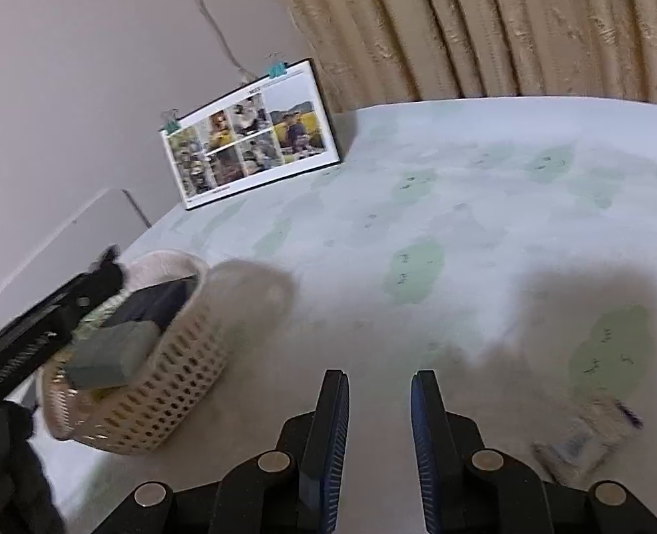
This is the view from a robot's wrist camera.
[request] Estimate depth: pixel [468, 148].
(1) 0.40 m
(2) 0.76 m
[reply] 1
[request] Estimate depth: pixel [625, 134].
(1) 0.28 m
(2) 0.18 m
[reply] 1
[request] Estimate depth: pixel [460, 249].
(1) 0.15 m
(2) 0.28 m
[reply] 2
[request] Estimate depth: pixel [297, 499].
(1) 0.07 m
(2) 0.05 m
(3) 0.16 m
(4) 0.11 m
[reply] 1
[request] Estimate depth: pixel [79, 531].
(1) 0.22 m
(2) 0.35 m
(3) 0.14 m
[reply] 1
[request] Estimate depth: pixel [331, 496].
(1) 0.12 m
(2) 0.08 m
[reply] 2
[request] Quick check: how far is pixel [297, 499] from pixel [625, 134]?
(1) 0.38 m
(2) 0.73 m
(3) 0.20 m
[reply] 1
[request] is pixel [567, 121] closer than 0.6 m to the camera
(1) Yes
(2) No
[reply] 1
